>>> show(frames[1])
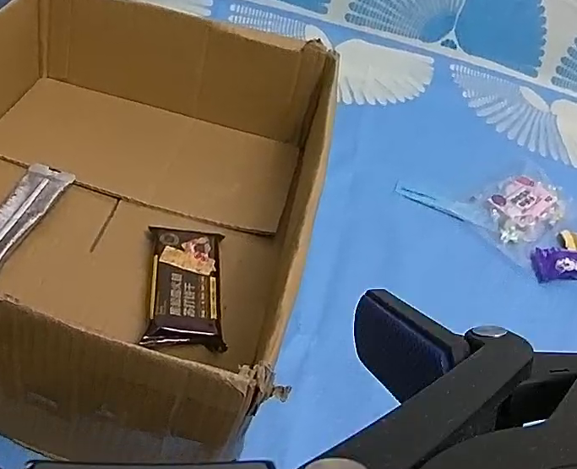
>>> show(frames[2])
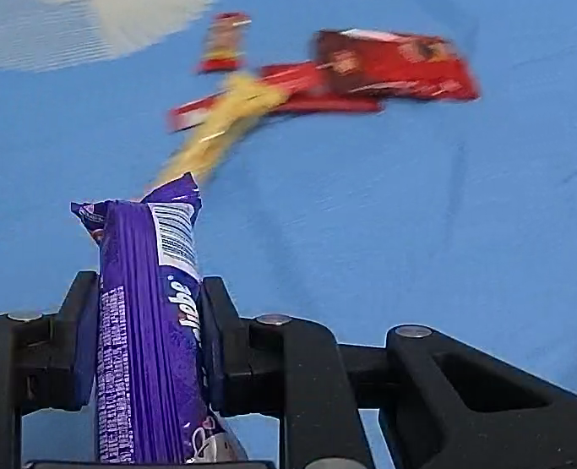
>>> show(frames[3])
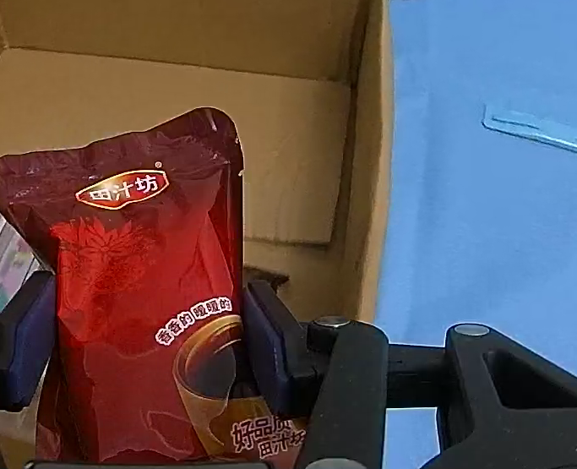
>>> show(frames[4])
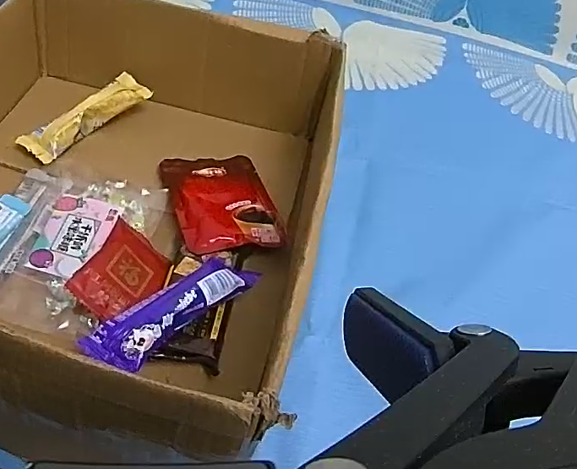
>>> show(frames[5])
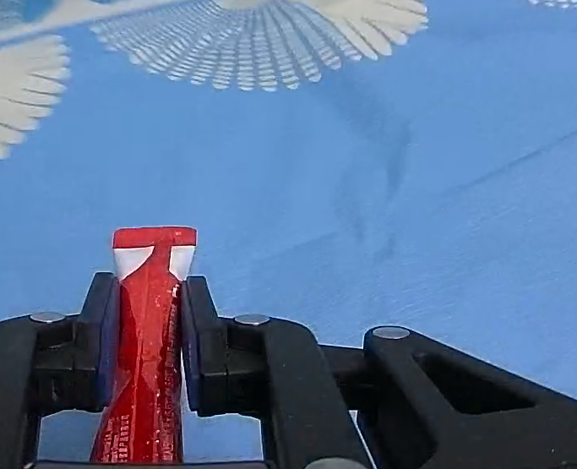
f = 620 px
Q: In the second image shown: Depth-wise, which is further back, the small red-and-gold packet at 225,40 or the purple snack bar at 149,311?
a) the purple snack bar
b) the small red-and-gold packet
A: b)
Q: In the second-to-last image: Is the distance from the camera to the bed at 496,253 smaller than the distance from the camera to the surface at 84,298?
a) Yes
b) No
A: b)
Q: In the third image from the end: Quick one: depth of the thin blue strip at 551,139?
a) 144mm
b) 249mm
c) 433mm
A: c)
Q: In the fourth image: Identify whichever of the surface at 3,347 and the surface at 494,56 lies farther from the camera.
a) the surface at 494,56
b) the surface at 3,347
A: a)
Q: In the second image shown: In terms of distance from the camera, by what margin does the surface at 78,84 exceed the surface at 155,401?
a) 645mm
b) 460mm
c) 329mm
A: c)
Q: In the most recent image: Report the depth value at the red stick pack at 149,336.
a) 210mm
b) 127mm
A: b)
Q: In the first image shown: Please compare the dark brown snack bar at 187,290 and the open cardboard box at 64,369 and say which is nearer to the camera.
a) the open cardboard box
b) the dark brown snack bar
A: a)
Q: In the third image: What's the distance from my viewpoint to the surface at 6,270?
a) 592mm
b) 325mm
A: b)
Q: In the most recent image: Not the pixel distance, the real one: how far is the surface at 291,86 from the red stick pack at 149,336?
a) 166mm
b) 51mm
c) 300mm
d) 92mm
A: c)
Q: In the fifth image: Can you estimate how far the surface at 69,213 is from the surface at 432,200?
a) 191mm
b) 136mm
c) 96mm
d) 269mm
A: a)
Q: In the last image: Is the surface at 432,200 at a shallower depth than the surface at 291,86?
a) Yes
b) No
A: a)
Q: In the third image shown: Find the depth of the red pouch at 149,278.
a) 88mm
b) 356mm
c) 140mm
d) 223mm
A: c)
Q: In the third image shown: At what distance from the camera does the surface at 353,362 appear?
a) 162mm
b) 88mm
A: b)
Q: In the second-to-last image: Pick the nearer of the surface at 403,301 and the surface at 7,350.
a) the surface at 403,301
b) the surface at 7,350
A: b)
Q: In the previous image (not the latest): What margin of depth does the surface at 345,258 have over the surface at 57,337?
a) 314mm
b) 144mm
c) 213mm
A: b)
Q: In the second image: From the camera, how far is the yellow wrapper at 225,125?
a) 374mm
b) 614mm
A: a)
